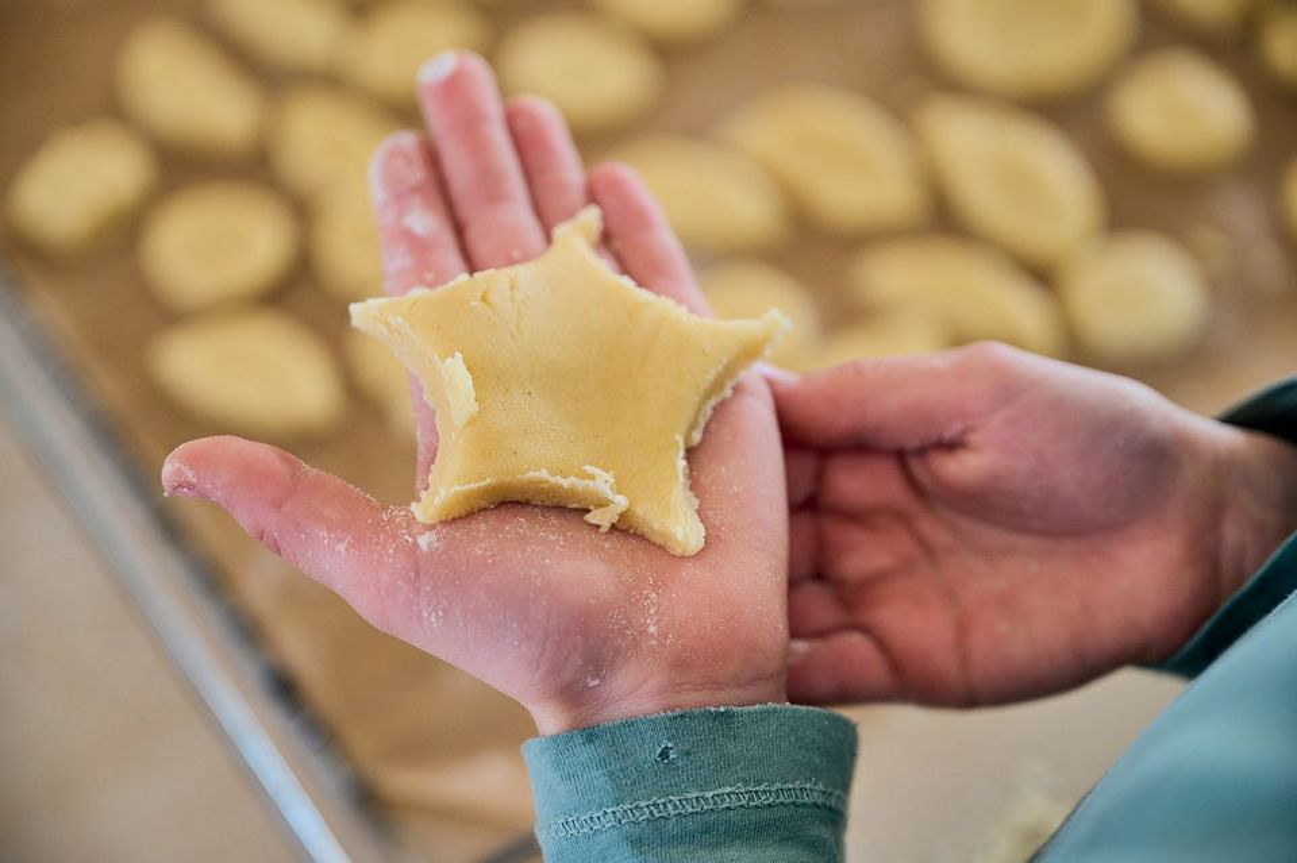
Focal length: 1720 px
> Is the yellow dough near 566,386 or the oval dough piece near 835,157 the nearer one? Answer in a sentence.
The yellow dough is closer.
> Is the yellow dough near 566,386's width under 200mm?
yes
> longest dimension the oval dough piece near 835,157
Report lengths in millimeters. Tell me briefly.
Somewhere around 62mm.
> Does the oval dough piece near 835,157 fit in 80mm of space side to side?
yes
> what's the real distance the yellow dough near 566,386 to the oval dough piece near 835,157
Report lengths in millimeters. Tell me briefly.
Close to 209mm.
